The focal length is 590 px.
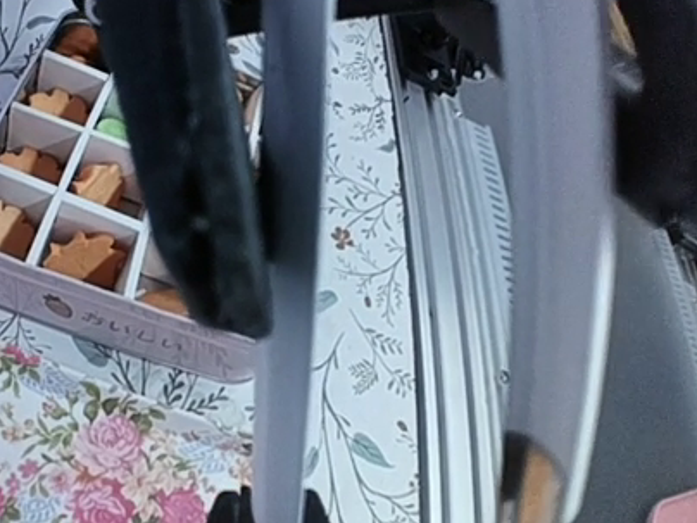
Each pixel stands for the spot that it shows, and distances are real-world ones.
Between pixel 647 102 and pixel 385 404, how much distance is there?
13.44 inches

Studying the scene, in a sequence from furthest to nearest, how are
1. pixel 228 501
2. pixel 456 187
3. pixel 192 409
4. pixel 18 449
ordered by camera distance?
pixel 456 187 > pixel 192 409 > pixel 18 449 > pixel 228 501

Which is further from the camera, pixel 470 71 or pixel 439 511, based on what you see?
pixel 470 71

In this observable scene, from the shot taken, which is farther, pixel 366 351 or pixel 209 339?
pixel 366 351

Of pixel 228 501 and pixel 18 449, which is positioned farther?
pixel 18 449

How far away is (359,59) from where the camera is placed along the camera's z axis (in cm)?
53.9

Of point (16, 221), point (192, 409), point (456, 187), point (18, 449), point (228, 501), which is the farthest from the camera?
point (456, 187)

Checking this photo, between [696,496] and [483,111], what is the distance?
0.473 m

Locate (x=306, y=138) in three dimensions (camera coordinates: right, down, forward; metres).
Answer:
(-0.004, -0.012, 0.056)

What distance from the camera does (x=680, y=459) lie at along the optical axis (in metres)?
0.545

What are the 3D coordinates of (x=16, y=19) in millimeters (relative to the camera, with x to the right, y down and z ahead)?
(-231, -169, 342)

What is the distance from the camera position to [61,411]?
0.255 m

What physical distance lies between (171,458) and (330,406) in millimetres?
105

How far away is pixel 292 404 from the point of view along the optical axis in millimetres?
64

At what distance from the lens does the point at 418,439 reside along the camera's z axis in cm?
37.3

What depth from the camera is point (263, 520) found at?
0.072 m

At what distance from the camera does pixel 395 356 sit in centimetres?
39.4

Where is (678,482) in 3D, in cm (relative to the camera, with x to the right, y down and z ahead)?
(34.9, 23.2, 52.6)

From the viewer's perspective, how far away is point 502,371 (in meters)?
0.441

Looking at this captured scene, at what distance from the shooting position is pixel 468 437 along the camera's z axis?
39.6 centimetres

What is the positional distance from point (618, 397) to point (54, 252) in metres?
0.499

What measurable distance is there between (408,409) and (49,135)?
0.275m

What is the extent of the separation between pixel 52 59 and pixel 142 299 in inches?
5.76
